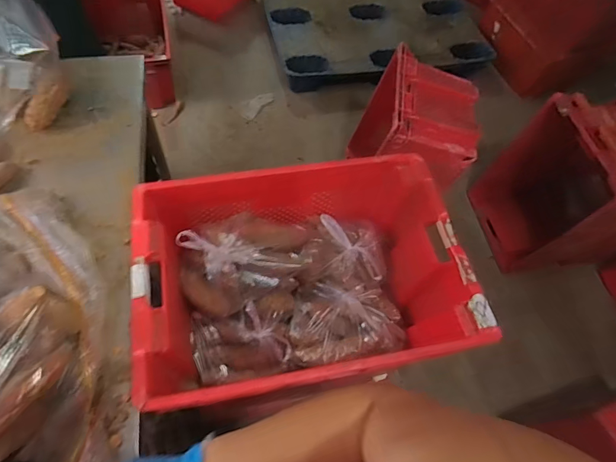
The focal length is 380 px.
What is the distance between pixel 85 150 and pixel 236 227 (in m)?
0.378

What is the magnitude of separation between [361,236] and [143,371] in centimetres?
57.1

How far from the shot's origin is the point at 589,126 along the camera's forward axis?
146.2 cm

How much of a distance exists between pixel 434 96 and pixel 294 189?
81.1 centimetres

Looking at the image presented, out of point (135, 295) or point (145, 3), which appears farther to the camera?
point (145, 3)

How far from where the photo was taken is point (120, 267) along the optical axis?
69.6cm

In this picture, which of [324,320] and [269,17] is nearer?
[324,320]

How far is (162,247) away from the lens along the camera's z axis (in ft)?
2.353

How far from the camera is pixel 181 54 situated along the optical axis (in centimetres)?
229.0

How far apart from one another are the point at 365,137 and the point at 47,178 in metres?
1.455

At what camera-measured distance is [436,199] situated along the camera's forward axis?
0.843 meters

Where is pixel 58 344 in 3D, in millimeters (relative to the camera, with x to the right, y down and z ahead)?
(-372, 169, 553)

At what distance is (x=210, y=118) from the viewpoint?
7.051 feet

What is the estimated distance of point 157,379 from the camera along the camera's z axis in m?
0.750

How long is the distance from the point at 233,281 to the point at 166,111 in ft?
5.163

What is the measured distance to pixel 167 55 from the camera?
1.773 metres

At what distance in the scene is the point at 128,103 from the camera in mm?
914

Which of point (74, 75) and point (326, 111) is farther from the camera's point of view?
point (326, 111)

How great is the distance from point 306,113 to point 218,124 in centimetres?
53.1

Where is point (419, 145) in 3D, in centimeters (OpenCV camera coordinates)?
(42.9, -33.4, 151.7)

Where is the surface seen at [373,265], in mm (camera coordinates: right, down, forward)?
(159, 84, 961)

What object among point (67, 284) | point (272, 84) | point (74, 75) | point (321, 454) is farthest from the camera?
point (272, 84)

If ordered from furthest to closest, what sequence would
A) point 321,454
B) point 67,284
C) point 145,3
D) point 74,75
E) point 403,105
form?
point 145,3 → point 403,105 → point 74,75 → point 67,284 → point 321,454
